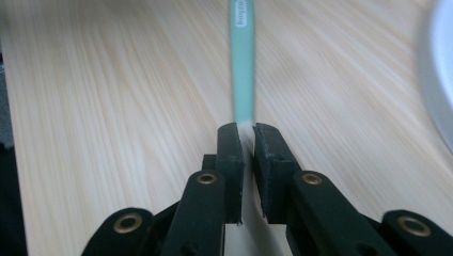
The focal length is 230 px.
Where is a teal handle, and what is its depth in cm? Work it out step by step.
Position in the image: (240, 11)
Edge pixels: (231, 61), (253, 61)
Apparent span = 253 - 231 = 22 px
Actual span ~ 1.3 cm
Distance from the camera = focal length * actual span / apparent span = 230 * 1.3 / 22 = 13.6 cm
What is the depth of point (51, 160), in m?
0.125
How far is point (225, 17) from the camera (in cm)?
15.3
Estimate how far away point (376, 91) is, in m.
0.123
